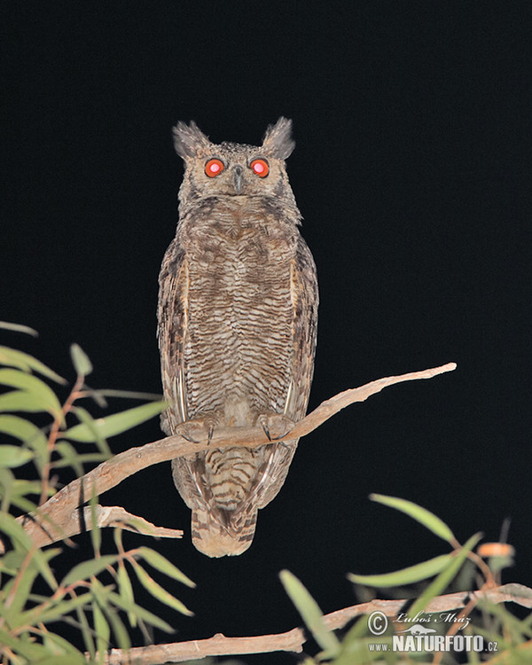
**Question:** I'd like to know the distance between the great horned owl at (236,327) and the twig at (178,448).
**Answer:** ~0.7 feet

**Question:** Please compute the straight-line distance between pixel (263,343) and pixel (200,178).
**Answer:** ~0.8 feet

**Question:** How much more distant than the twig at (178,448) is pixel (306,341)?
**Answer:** ~0.6 feet

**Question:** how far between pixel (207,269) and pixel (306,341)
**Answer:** ~0.5 feet

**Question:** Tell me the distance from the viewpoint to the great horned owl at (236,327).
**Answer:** ~4.5 feet

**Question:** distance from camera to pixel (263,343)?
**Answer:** ~4.6 feet

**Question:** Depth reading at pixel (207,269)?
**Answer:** ~4.5 feet

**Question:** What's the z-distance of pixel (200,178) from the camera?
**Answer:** ~4.9 feet

